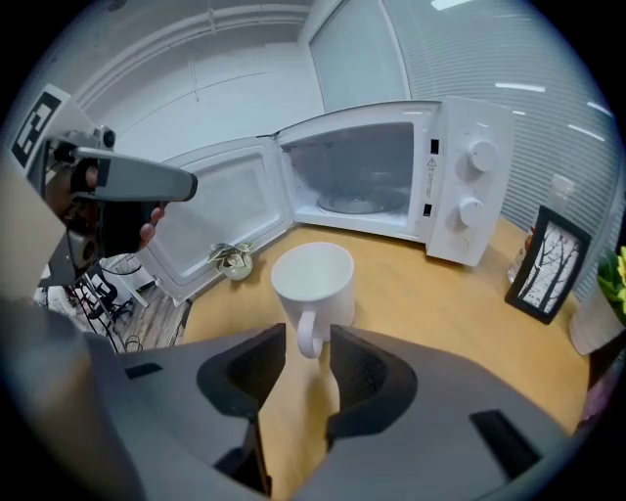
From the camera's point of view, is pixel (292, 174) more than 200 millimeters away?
yes

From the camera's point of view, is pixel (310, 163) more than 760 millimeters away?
no

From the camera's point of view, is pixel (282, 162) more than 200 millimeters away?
yes

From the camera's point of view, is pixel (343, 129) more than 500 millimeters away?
no

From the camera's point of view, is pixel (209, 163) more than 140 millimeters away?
yes

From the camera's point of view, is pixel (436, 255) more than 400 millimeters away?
no

